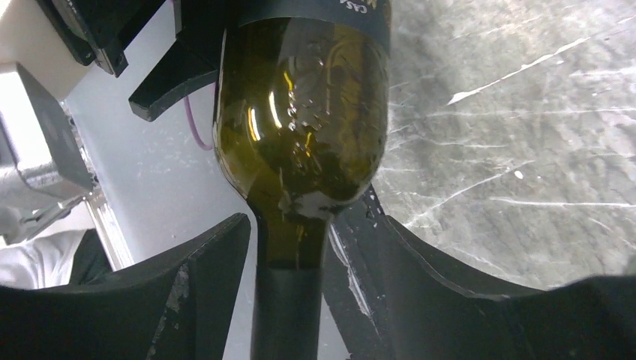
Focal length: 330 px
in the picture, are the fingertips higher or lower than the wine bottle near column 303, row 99 In the picture, the fingertips appear lower than the wine bottle near column 303, row 99.
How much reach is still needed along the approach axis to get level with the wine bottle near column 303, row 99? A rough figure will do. Approximately 1 centimetre.
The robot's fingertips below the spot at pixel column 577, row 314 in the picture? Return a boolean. False.
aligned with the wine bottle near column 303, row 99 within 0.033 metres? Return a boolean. false
